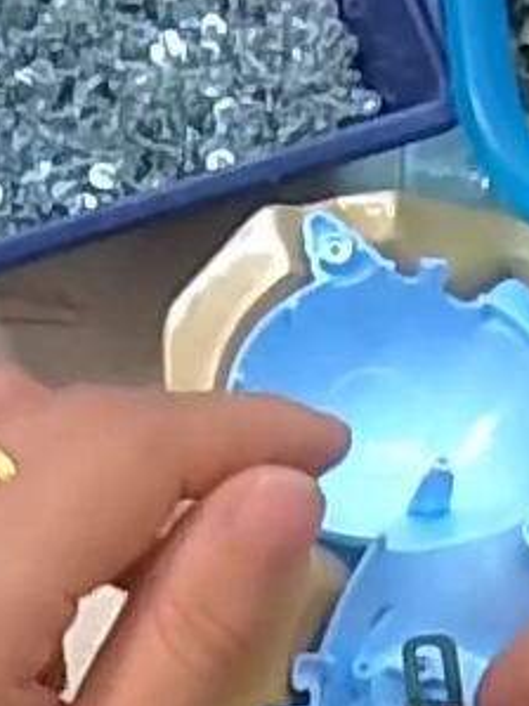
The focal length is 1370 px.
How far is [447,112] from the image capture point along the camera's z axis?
0.296 m

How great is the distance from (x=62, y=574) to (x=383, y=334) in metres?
0.128

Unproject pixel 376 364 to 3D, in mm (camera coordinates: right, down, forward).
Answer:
(25, 3, 303)

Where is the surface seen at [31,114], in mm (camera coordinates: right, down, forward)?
(-58, -59, 341)

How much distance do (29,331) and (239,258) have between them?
74 mm

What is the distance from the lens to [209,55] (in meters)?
0.341

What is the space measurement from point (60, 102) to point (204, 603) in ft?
0.577

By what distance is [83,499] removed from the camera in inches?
7.73

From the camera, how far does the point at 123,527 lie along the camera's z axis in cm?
19.7

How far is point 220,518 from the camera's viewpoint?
0.206m

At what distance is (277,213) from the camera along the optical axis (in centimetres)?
29.4

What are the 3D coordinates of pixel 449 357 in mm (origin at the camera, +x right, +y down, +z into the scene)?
(41, 1, 303)

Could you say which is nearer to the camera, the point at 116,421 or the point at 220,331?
the point at 116,421

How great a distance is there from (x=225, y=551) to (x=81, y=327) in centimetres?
14.3

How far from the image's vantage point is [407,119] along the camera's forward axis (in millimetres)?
296

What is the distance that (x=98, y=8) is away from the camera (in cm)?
34.6

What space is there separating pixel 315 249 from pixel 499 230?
1.89 inches

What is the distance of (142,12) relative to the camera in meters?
0.346

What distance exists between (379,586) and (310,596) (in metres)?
0.020
